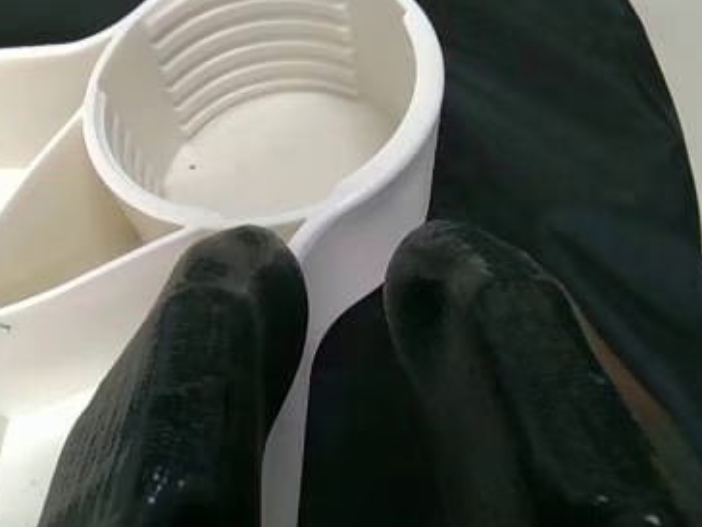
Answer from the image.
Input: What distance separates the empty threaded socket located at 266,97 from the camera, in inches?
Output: About 6.2 in from the camera.
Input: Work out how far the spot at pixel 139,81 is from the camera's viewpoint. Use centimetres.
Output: The depth is 14.0 cm.
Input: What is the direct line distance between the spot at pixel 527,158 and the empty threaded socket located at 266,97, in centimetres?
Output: It's about 5.4 cm.
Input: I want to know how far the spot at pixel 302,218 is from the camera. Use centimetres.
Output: The depth is 11.0 cm.
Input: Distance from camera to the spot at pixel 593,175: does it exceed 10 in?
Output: No.
